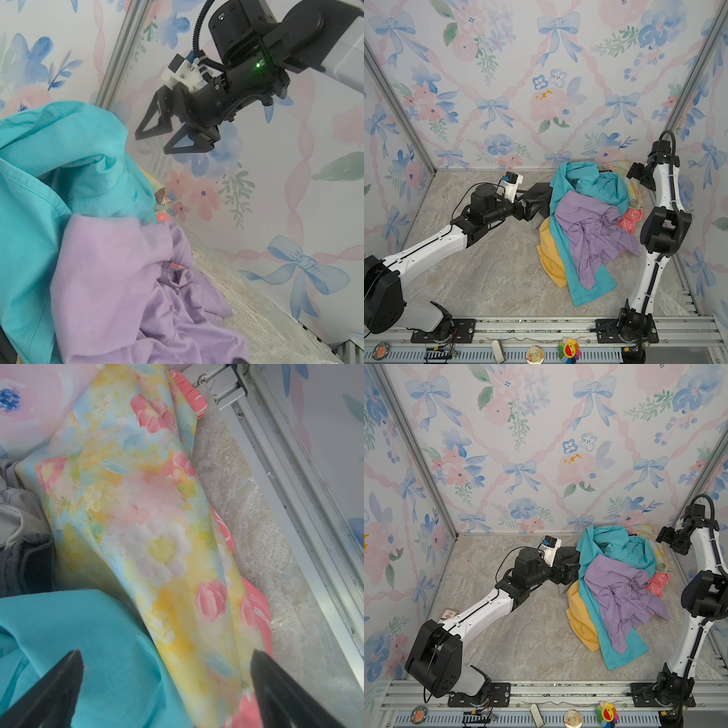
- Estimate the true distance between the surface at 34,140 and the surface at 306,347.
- Around 58.5 centimetres
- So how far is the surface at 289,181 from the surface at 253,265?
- Around 19.6 centimetres
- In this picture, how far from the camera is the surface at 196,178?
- Around 73.8 centimetres
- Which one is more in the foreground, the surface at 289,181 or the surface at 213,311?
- The surface at 213,311
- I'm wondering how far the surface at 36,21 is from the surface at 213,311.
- Around 54.2 centimetres
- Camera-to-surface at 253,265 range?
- Around 73.1 centimetres
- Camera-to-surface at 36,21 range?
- Around 46.9 centimetres
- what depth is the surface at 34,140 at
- Around 29.4 centimetres
